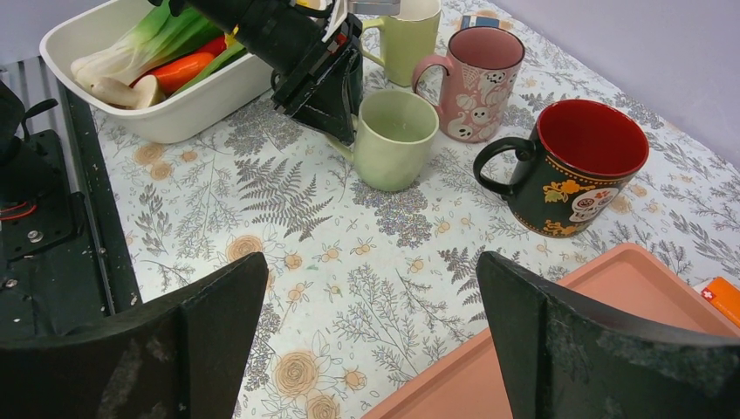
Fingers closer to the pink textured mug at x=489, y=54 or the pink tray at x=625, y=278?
The pink tray
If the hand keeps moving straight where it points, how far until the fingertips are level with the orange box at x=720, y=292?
Approximately 8.8cm
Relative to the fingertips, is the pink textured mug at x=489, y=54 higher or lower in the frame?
Higher
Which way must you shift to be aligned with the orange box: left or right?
Right
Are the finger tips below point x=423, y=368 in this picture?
No
